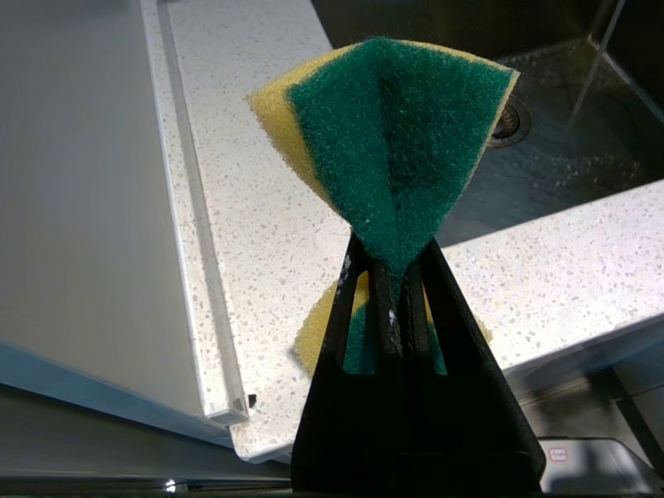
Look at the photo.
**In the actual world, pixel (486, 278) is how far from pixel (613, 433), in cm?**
84.8 cm.

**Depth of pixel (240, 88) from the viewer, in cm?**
45.2 cm.

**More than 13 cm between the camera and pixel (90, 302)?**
Yes.

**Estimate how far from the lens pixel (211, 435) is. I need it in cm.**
27.8 cm.

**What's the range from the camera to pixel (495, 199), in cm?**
63.0 cm.

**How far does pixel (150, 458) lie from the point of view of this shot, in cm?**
24.2 cm.

